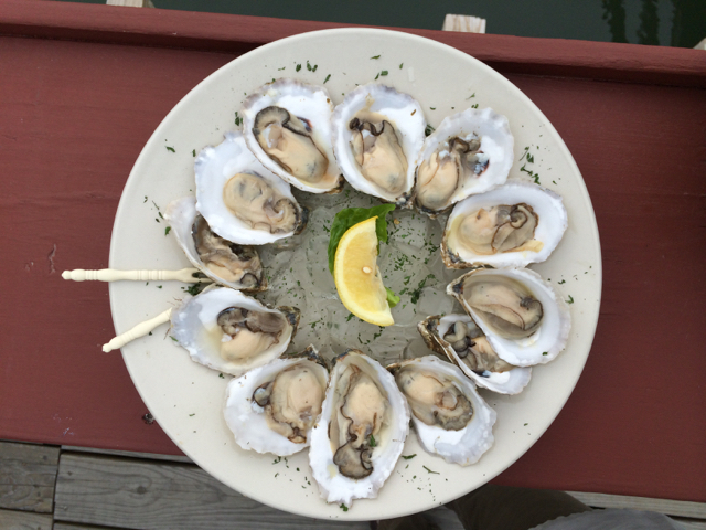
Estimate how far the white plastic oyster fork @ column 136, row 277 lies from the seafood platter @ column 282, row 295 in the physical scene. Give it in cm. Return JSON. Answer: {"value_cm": 9}
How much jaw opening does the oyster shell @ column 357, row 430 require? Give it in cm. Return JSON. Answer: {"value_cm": 6}
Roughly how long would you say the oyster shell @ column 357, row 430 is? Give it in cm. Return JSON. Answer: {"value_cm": 10}
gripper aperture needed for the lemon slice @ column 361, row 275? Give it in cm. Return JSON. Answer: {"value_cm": 3}
